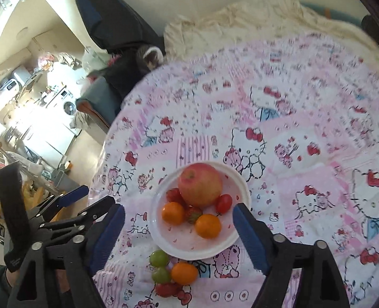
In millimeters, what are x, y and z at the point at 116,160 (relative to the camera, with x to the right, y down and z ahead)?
(-214, 19, 449)

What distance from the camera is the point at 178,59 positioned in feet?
2.879

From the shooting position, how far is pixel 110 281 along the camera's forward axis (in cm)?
21.3

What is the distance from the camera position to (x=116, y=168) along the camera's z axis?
0.433 metres

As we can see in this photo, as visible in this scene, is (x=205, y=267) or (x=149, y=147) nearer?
(x=205, y=267)

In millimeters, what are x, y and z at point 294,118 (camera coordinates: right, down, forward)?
(242, -83, 312)

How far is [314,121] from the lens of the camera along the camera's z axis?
281 millimetres

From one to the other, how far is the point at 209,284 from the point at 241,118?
359 mm

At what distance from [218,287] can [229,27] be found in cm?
140.6

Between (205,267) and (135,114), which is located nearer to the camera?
(205,267)

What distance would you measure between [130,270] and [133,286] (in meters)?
0.035

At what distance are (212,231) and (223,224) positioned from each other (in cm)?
3.4

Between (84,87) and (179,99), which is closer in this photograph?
(179,99)

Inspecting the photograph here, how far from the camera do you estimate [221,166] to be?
1.052 feet

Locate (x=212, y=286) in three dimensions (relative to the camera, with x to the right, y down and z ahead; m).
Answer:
(0.040, 0.205, 0.192)

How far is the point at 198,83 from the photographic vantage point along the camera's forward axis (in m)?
0.558

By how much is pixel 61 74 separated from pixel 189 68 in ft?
9.263

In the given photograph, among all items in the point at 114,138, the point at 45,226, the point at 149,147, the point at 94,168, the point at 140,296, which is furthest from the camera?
the point at 94,168

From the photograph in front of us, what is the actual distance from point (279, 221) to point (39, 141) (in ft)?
8.996

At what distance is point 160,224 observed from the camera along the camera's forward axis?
0.298m

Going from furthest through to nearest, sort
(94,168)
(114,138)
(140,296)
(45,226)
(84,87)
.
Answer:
1. (94,168)
2. (84,87)
3. (114,138)
4. (140,296)
5. (45,226)

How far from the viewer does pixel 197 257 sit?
219 millimetres

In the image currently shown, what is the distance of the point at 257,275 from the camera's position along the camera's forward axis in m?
0.177
